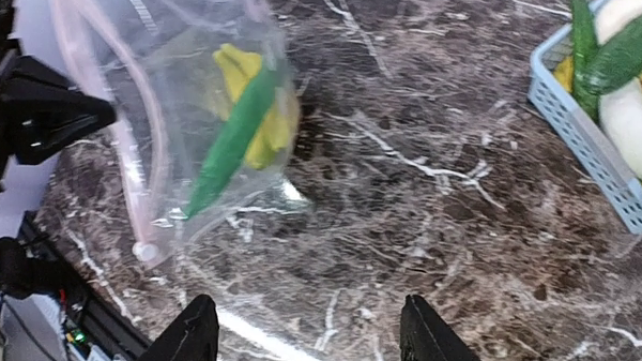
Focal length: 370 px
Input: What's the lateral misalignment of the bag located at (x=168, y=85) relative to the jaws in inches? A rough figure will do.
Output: 3 in left
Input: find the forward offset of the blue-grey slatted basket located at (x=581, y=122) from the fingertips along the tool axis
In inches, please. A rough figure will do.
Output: 7 in
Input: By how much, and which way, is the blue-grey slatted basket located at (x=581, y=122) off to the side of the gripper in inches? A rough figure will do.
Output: 9 in right
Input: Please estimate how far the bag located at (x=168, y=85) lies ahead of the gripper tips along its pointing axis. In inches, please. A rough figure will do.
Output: 5 in
